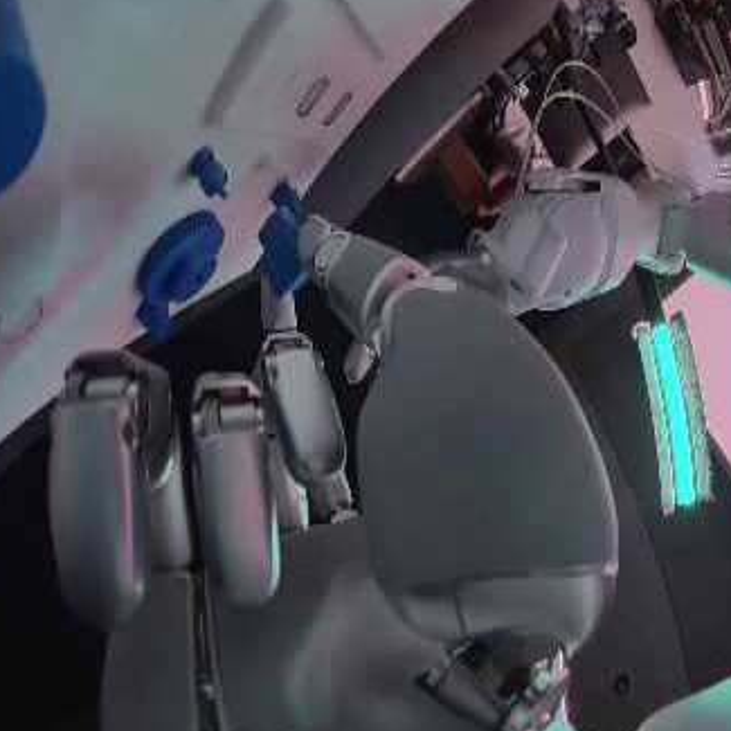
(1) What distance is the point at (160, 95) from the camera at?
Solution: 7.3 centimetres
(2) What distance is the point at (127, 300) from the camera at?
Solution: 15.2 centimetres
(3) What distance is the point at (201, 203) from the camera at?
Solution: 15.1 centimetres
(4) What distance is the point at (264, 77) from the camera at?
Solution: 10.1 centimetres
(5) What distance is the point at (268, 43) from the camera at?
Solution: 8.7 centimetres
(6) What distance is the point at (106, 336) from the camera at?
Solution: 15.6 centimetres
